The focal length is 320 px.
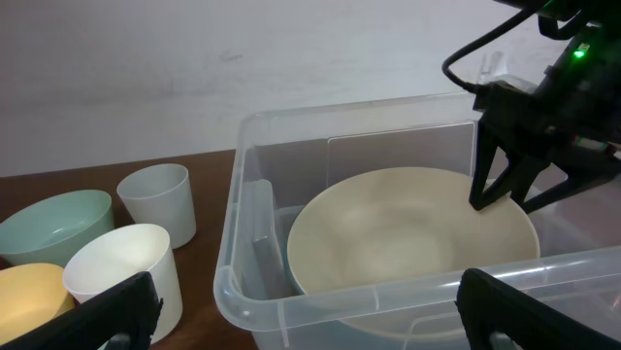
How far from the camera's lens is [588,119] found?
21.3 cm

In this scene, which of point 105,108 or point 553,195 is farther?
point 105,108

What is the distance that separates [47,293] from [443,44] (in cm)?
67.5

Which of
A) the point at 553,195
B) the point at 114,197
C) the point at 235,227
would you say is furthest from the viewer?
the point at 114,197

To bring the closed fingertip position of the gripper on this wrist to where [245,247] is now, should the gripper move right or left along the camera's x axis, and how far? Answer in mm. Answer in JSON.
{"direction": "left", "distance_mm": 43}

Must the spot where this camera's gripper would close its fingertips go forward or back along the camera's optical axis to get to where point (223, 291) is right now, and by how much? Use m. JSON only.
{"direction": "forward", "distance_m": 0.058}

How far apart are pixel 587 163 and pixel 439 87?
1.410ft

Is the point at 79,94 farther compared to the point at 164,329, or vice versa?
the point at 79,94

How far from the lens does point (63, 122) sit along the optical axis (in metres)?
0.572

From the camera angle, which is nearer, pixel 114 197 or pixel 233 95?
pixel 114 197

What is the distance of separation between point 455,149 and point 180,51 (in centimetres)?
46.9

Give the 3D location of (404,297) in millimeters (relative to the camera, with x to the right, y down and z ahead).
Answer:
(45, 59, 152)

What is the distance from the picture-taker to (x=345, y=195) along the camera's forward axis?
1.142ft

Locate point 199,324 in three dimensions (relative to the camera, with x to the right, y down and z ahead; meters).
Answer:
(-0.103, 0.135, 0.286)

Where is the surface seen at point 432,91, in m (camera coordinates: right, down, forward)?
(0.239, -0.167, 0.625)

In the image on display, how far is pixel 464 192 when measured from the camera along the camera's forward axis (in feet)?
1.056

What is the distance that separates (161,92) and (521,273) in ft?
1.944

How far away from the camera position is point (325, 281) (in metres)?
0.271

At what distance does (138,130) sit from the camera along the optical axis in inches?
23.41

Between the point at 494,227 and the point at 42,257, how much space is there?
449 mm

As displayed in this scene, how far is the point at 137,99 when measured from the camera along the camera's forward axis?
568 millimetres

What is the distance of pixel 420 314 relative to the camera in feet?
0.589

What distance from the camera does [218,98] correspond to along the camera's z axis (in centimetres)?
58.4

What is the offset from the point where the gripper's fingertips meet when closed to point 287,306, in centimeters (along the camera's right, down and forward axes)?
(-1.1, 2.9, 5.5)

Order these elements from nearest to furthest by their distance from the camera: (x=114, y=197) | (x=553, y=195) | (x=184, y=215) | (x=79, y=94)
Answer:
(x=553, y=195) < (x=184, y=215) < (x=114, y=197) < (x=79, y=94)

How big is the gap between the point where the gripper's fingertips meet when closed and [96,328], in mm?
54

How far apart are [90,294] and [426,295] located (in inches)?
9.19
